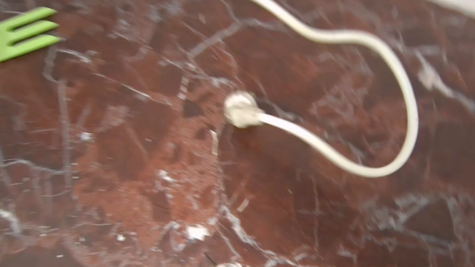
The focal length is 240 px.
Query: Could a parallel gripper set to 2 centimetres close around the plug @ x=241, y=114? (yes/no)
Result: no
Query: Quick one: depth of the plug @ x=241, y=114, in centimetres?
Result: approximately 25.7 centimetres
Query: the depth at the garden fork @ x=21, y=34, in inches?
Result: approximately 13.1 inches
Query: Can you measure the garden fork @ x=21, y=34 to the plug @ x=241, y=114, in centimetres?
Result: approximately 34.0 centimetres
